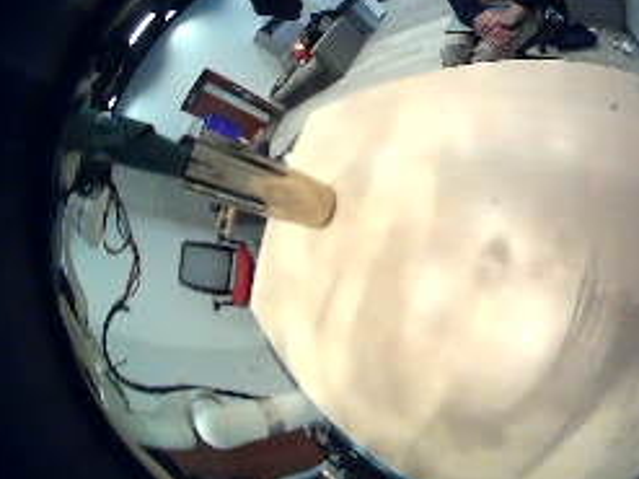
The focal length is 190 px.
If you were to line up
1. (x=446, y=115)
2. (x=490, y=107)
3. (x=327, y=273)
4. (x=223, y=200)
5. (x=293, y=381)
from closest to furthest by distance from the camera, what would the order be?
(x=490, y=107) < (x=446, y=115) < (x=223, y=200) < (x=327, y=273) < (x=293, y=381)

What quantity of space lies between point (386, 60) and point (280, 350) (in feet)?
8.531

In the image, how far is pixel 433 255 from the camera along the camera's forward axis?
0.721 ft

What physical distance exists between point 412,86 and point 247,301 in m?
1.854

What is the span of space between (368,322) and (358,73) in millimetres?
2741

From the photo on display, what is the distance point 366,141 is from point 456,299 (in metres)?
0.352

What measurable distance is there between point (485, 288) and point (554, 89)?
31.0 centimetres

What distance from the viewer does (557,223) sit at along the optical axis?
0.096 meters

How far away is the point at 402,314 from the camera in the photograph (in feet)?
0.803

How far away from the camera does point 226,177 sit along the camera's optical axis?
0.298 metres

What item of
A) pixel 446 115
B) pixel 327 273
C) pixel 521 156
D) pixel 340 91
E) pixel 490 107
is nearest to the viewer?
pixel 521 156

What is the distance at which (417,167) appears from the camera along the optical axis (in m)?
0.261

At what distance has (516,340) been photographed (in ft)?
0.390

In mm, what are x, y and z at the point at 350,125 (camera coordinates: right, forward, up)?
(60, 442, 285)

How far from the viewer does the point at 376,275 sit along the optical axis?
29.4 cm

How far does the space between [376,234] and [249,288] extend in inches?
62.96

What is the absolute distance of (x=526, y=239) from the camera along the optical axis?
0.410 ft

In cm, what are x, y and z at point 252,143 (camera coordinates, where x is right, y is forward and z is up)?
(-56.1, 144.6, 70.2)

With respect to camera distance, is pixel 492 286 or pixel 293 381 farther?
pixel 293 381

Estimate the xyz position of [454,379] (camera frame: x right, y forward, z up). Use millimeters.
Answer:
(142, 168, -179)

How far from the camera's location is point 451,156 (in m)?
0.214

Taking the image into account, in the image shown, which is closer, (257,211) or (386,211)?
(386,211)

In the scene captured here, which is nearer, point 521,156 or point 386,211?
point 521,156
